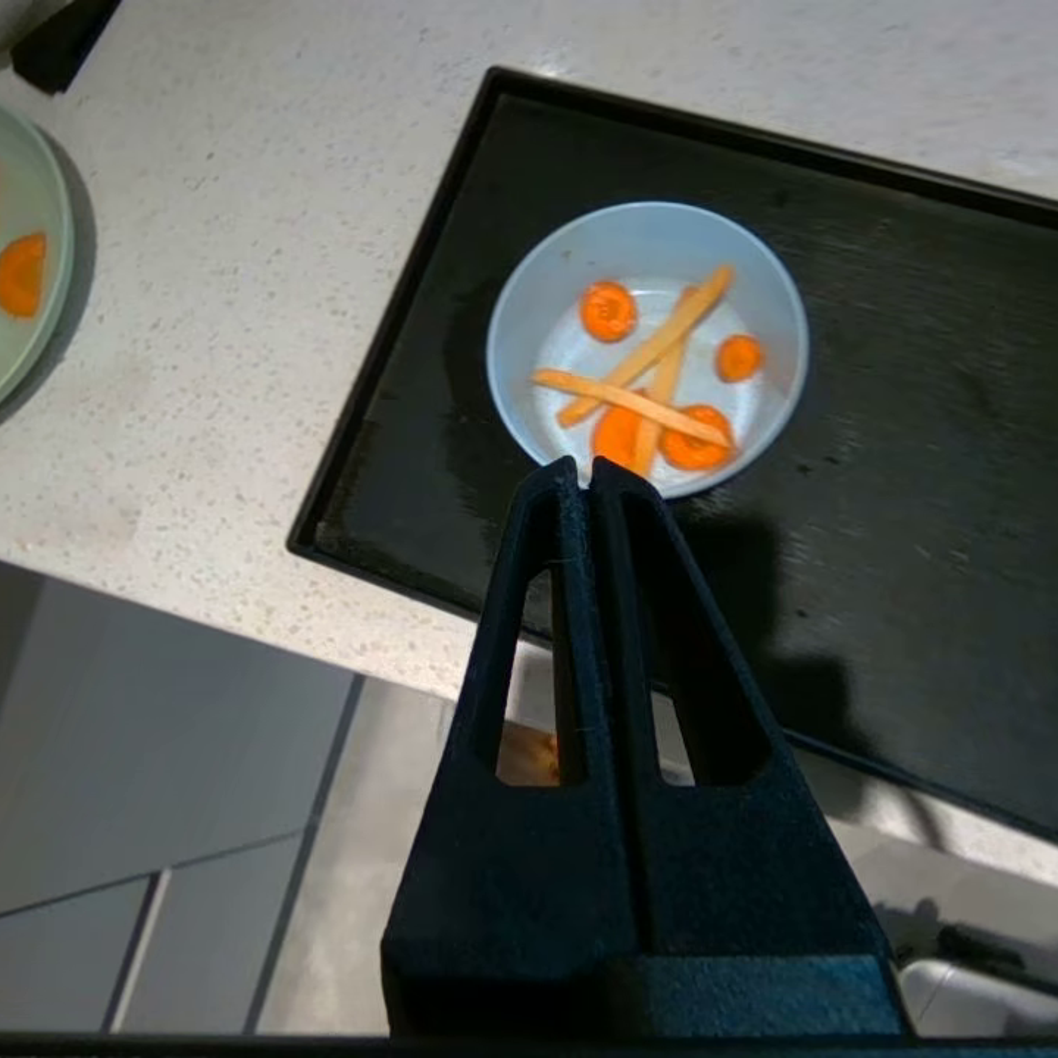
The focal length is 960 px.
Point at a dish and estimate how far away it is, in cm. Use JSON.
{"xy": [648, 247], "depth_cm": 39.2}
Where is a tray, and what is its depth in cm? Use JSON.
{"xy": [980, 548], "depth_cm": 37.6}
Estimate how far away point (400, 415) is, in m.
0.425
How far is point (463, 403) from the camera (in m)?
0.422
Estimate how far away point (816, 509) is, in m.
0.390
